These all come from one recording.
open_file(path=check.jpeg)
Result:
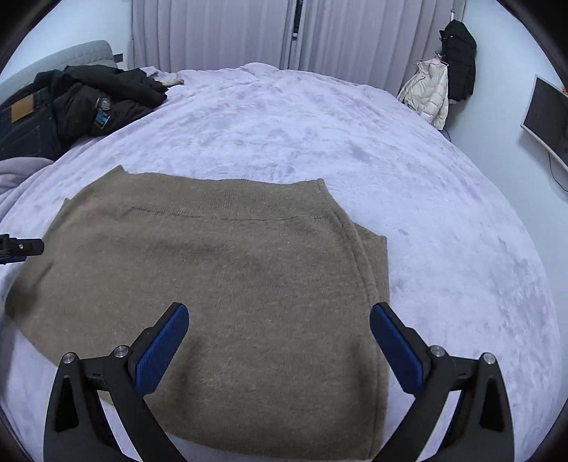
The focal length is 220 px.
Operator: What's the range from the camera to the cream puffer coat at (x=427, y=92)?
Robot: around 1037 millimetres
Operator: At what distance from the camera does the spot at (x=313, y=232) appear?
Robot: around 223 millimetres
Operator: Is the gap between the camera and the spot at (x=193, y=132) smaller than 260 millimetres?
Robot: nope
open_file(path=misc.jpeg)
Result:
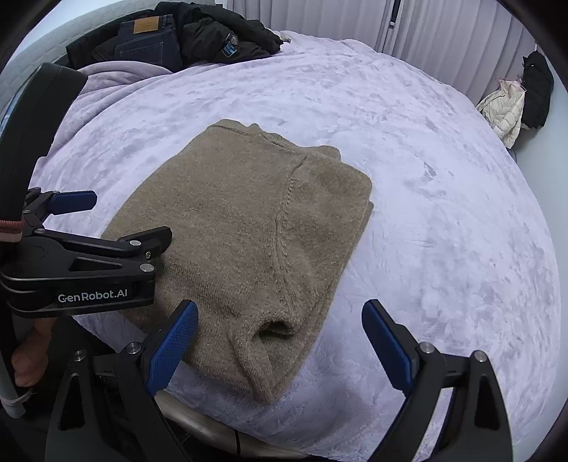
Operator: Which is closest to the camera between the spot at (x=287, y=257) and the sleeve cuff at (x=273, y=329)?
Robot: the sleeve cuff at (x=273, y=329)
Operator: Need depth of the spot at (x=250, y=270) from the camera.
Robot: around 144 millimetres
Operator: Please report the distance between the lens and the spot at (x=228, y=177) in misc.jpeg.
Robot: around 197 millimetres
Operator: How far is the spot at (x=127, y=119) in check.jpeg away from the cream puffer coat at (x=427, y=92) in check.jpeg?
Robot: around 1821 millimetres
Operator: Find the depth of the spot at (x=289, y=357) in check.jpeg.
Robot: around 143 millimetres
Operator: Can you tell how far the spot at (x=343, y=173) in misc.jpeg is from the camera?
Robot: around 205 millimetres
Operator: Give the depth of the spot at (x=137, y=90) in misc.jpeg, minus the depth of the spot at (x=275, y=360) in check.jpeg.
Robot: 272 millimetres
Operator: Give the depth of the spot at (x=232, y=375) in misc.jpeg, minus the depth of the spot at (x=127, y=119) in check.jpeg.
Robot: -290 millimetres
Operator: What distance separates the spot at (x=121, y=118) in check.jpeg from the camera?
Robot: around 391 millimetres
